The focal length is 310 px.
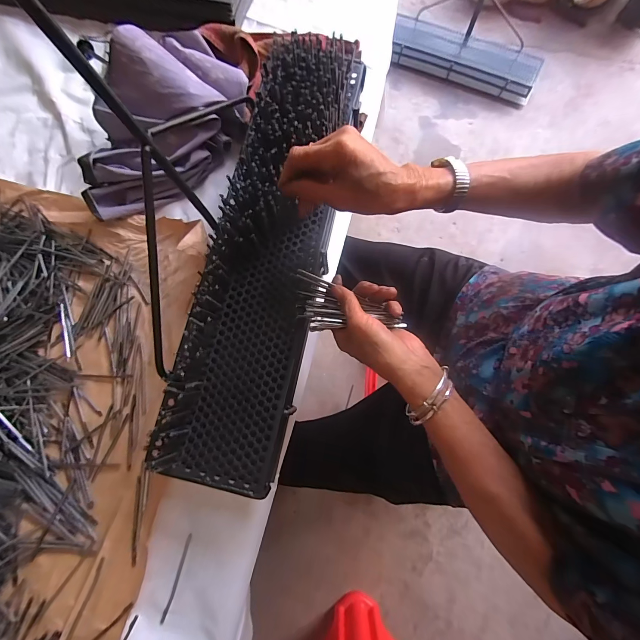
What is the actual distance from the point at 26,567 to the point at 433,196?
67.9 centimetres

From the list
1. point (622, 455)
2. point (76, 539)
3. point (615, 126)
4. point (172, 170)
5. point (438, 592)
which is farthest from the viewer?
point (615, 126)

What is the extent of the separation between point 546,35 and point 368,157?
1.641 metres

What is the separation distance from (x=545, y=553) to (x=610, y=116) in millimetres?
1638

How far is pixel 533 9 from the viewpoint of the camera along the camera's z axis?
1.242 metres

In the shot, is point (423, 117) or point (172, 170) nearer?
point (172, 170)

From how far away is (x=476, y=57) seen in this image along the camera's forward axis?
47.43 inches

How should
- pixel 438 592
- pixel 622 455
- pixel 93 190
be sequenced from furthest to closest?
pixel 438 592
pixel 93 190
pixel 622 455

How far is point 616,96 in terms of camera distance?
1.198m

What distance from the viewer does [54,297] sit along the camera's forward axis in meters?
0.486

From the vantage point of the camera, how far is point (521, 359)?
30.7cm

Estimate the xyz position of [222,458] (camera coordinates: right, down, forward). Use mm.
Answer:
(-114, 160, 356)

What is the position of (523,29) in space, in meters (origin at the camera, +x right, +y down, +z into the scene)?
(0.817, -1.167, 1.236)

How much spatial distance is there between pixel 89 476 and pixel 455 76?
163.9 centimetres

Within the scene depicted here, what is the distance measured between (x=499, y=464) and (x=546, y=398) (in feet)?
0.256

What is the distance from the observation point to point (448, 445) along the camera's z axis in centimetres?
30.0

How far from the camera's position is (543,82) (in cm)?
117.7

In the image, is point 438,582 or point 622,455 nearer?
point 622,455

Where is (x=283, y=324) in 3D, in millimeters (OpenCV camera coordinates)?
(-45, 6, 382)

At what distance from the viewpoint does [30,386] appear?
0.447 meters

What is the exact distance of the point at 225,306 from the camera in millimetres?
386

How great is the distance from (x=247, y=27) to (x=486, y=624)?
1.541 m

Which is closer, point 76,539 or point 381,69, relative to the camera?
point 76,539
